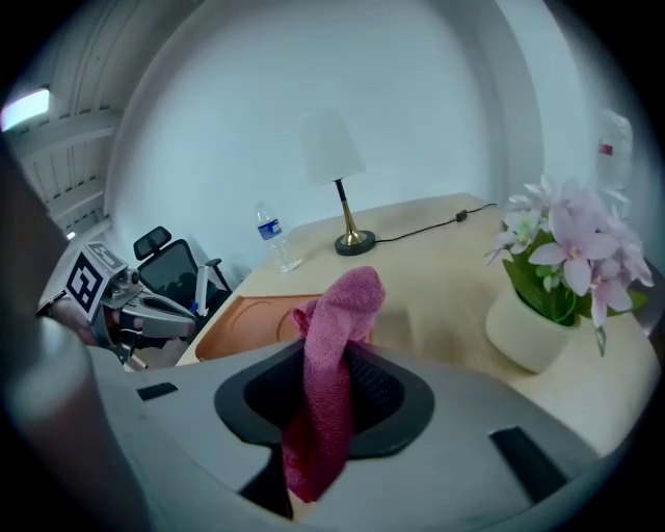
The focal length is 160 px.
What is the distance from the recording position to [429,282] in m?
0.274

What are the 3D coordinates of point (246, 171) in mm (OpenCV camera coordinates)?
(-515, -569, 820)

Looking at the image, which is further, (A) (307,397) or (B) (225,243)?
(B) (225,243)

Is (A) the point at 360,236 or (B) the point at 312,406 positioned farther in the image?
(A) the point at 360,236

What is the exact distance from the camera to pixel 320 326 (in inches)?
3.67

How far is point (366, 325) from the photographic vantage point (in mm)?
106

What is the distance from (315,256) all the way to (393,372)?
0.471 m

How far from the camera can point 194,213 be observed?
1057mm

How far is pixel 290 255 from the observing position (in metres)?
0.477

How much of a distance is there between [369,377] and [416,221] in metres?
0.568

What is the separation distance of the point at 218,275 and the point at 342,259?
116.2 cm

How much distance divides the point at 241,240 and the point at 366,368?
1271 mm

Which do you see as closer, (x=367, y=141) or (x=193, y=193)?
(x=367, y=141)

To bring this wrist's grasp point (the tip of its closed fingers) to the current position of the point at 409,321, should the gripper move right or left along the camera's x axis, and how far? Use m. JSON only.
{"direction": "right", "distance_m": 0.133}

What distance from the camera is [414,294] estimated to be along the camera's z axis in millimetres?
263

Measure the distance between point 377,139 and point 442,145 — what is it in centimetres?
32.4

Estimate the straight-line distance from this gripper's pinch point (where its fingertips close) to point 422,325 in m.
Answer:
0.184

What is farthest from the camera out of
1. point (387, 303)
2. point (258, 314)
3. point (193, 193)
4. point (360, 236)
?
point (193, 193)

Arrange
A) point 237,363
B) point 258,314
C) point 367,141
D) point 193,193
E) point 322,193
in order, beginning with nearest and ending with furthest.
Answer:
1. point 237,363
2. point 258,314
3. point 367,141
4. point 322,193
5. point 193,193

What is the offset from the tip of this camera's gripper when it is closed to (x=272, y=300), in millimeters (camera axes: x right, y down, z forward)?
(-90, 10, 147)

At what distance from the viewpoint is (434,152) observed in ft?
1.914

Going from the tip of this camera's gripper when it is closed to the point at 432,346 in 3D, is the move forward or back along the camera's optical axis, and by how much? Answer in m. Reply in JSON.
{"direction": "forward", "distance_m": 0.070}

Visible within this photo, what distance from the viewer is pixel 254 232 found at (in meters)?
1.047

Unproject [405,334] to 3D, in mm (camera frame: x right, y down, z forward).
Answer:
(113, 105, 208)

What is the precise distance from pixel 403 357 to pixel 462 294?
0.797ft

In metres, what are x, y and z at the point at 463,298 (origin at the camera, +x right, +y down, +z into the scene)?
(0.227, 0.059, 0.214)

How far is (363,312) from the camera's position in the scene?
0.332ft
